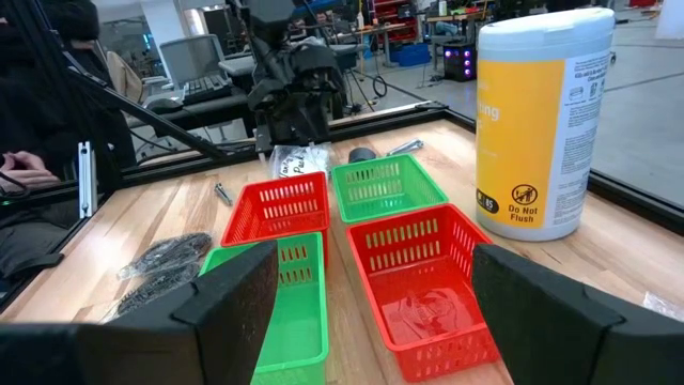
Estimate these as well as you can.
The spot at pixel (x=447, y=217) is 4.6cm above the tabletop.
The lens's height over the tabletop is 24.8cm.
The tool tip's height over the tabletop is 18.0cm.
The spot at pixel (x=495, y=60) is 18.9cm above the tabletop.
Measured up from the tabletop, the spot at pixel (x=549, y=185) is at 7.0cm.
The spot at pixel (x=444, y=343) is 4.5cm above the tabletop.
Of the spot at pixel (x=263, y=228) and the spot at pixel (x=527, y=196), the spot at pixel (x=527, y=196) is higher.
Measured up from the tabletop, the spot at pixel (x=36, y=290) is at 0.0cm.
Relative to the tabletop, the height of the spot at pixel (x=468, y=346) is 3.5cm.
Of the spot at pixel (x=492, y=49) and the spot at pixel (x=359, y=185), the spot at pixel (x=492, y=49) is higher.
